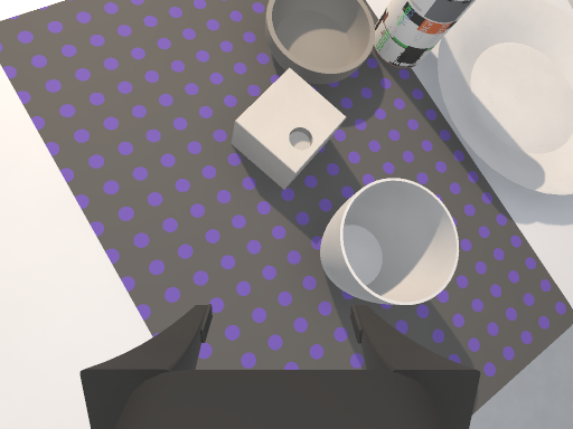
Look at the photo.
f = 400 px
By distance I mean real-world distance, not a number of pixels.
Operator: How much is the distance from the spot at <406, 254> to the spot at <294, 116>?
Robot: 12.7 cm
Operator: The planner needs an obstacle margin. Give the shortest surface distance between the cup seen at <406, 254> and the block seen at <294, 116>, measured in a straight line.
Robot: 3.8 cm
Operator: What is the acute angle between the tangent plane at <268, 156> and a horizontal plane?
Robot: 89 deg
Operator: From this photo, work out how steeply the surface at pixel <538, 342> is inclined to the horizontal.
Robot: 0 deg
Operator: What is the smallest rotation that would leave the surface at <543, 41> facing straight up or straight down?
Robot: 21 deg
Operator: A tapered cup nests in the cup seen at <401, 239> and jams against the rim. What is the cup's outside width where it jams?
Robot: 7.2 cm
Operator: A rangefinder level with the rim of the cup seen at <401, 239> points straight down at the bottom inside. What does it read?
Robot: 7.7 cm
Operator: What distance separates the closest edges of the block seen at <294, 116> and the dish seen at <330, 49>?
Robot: 1.3 cm
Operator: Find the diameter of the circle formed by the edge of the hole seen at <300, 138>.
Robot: 1.7 cm
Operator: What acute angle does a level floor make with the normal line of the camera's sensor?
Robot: 72 deg
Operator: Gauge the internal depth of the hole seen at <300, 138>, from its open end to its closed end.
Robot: 0.7 cm
